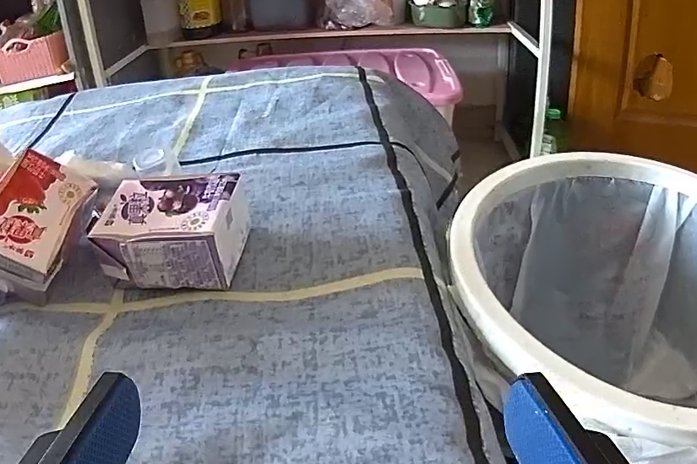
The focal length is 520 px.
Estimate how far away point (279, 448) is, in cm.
17.4
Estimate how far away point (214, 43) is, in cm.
136.3
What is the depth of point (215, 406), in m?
0.19
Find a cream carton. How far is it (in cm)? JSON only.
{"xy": [163, 234], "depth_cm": 23.5}
